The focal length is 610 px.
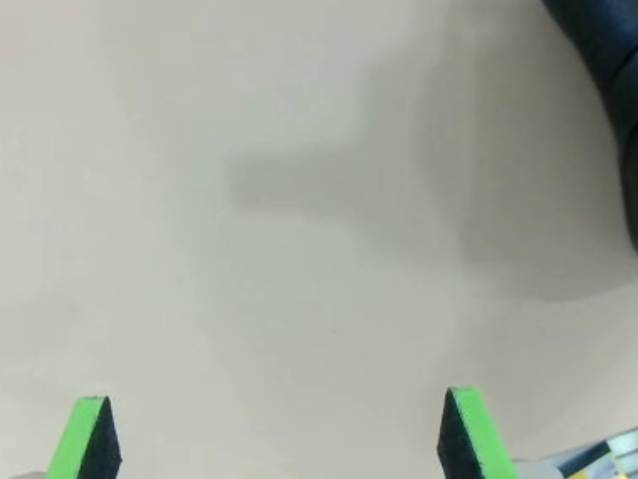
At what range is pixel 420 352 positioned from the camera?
347 millimetres

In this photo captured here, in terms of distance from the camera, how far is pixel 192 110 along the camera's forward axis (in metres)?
0.306

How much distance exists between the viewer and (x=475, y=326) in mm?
340

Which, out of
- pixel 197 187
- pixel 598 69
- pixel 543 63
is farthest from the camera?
pixel 197 187

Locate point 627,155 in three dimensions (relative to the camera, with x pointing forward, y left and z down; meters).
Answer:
(0.242, -0.135, -0.036)

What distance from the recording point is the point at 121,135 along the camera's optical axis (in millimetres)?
312

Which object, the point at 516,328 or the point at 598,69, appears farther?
the point at 516,328

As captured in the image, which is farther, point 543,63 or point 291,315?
point 291,315

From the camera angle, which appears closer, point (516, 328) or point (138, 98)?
point (138, 98)

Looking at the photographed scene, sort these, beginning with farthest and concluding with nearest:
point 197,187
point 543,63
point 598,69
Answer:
point 197,187
point 543,63
point 598,69

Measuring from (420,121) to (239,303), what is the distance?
0.141 m

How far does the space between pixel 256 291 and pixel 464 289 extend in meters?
0.116

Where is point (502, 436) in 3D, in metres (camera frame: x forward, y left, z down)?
(0.364, -0.118, 0.124)

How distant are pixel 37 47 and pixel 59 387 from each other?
0.218 metres

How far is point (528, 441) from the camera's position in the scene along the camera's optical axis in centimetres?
36.7

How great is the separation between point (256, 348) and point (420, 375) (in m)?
0.098

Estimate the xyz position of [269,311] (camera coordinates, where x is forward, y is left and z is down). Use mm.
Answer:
(343, 28, 41)

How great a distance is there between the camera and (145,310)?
0.348 meters

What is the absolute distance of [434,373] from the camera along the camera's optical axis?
1.154 feet

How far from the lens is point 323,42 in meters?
0.291

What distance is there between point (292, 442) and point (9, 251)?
0.214 meters

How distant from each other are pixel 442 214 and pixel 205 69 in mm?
144

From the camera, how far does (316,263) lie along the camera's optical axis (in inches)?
13.05
